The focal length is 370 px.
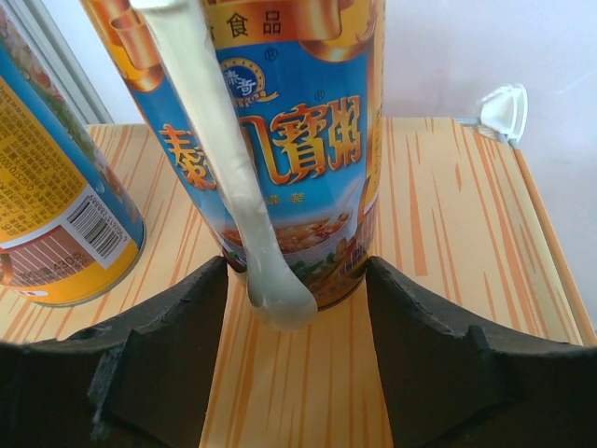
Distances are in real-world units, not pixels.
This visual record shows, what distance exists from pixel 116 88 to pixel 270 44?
516 millimetres

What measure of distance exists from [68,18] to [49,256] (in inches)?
16.62

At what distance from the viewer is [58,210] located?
0.130 metres

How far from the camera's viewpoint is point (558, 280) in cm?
14.1

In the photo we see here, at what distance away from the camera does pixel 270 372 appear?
0.444 ft

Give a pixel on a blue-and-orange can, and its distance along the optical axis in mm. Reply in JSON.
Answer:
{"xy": [298, 140], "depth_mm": 78}

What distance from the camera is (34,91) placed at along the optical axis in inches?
4.53

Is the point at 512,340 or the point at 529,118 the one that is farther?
the point at 529,118

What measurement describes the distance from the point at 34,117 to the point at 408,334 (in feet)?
0.430

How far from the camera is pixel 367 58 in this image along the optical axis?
7.4 centimetres

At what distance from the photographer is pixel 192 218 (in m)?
0.187

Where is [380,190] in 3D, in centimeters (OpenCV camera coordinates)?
(3.9, -1.7, 18.3)

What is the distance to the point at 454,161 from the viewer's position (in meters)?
0.189

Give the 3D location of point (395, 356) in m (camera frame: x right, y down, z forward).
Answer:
(0.028, 0.039, 0.107)

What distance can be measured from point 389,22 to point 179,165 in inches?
10.07

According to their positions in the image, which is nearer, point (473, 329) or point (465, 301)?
point (473, 329)

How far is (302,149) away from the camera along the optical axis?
8.0 centimetres

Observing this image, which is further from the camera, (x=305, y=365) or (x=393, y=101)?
(x=393, y=101)
